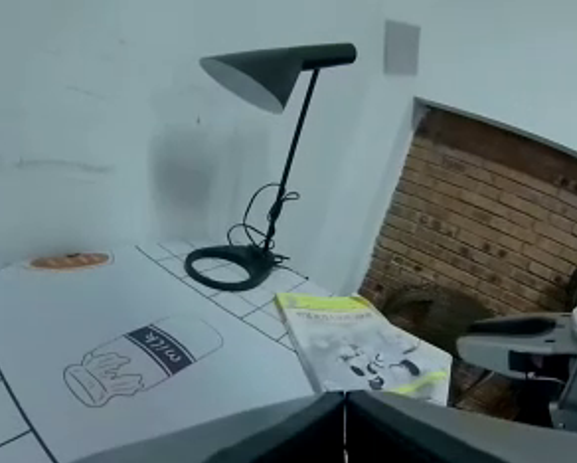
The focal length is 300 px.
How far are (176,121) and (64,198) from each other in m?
0.250

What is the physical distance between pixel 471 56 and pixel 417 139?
45.4 centimetres

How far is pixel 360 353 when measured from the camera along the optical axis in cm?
42.0

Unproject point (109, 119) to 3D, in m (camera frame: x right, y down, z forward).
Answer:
(-0.301, -0.185, 0.461)

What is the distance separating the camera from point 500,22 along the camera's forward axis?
0.926 m

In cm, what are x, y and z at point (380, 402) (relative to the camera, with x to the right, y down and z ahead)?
(2.8, 5.6, 8.5)

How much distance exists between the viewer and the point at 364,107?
120.1cm

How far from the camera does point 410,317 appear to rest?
4.451ft

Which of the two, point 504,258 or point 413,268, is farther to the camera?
point 413,268

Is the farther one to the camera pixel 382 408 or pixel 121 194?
pixel 121 194

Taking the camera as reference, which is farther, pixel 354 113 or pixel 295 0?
pixel 354 113

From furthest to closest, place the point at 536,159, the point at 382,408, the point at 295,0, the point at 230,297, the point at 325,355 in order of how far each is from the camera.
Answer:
the point at 536,159 > the point at 295,0 > the point at 230,297 > the point at 325,355 > the point at 382,408

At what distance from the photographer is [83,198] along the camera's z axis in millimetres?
472

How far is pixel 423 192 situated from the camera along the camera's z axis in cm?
133.3

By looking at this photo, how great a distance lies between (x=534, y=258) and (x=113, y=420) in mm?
1511

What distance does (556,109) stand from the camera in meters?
0.860

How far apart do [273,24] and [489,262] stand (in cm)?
127.0

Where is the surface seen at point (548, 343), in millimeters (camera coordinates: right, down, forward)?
(211, 92, 180)

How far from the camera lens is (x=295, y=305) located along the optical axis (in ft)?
1.675

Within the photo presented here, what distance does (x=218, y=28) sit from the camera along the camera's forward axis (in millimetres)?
543

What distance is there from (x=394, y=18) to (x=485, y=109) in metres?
0.526

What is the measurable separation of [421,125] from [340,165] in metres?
0.496

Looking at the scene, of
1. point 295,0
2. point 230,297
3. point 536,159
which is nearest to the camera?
point 230,297
